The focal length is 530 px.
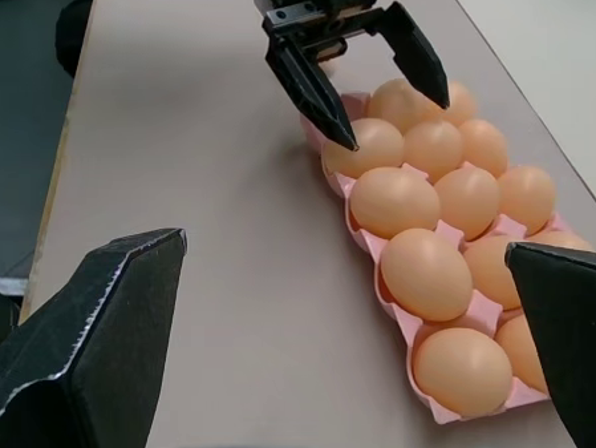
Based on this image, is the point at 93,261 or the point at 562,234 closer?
the point at 93,261

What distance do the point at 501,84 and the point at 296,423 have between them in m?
0.394

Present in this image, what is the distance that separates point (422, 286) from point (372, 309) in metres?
0.046

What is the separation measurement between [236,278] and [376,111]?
0.154 meters

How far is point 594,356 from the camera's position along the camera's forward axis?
0.243 ft

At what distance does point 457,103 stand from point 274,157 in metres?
0.137

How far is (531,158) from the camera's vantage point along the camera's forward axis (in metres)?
0.417

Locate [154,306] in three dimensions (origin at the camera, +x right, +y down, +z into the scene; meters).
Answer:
(-0.023, 0.013, 0.084)

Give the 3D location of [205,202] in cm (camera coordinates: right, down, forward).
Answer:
(-5.5, -1.3, 31.0)

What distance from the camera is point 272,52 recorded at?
0.294 metres

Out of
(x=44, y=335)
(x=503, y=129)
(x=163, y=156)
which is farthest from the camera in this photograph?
(x=503, y=129)

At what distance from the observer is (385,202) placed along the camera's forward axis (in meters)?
0.273

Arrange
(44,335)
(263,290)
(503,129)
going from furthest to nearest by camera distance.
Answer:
(503,129) > (263,290) > (44,335)

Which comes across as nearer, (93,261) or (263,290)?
(93,261)

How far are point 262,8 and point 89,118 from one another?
131mm

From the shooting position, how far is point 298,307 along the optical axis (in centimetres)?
27.5

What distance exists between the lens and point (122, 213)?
29.2cm

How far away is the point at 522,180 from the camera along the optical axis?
31.5cm

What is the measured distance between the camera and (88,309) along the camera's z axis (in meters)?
0.065

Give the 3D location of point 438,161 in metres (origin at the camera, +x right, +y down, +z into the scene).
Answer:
(0.087, -0.039, 0.319)

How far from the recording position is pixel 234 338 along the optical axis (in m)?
0.254

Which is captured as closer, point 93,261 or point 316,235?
point 93,261

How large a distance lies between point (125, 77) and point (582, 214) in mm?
350
